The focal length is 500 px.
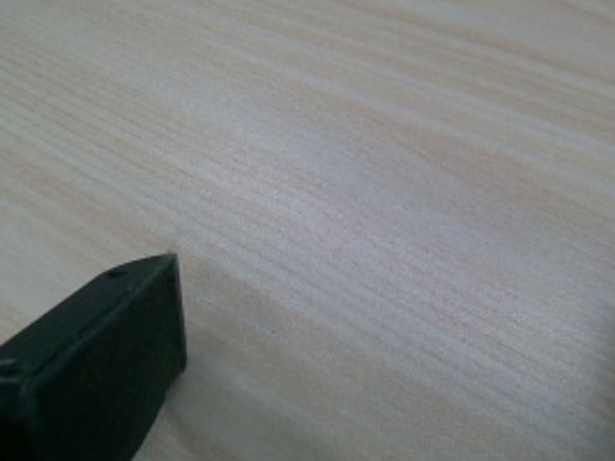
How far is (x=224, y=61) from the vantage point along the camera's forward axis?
0.14 metres

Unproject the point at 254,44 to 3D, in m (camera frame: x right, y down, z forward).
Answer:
(-0.014, -0.051, 0.142)

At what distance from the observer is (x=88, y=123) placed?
136 mm

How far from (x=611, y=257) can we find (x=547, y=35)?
0.219ft

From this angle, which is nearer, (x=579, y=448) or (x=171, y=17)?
(x=579, y=448)

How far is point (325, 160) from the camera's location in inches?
4.82

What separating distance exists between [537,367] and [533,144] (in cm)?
5.5

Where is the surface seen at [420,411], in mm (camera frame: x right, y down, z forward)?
(22, 35, 95)

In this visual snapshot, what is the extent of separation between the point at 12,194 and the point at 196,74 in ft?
0.17

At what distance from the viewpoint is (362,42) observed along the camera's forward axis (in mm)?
138

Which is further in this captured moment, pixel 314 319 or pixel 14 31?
pixel 14 31

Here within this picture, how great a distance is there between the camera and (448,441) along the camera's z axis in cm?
9.2

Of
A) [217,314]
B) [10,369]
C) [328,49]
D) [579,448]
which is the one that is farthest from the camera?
[328,49]

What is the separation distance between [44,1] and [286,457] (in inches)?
5.79

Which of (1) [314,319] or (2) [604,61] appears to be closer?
(1) [314,319]

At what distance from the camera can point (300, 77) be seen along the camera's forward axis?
135mm

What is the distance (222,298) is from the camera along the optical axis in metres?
0.11

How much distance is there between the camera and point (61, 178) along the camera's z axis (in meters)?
0.13

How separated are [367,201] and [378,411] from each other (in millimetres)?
46

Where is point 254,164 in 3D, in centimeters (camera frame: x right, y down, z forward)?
(-1.2, -1.6, 12.4)

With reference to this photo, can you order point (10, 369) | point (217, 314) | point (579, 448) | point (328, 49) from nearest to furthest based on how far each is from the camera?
point (10, 369), point (579, 448), point (217, 314), point (328, 49)

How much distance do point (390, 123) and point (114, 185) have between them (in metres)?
0.07

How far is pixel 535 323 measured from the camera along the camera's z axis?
3.89 inches
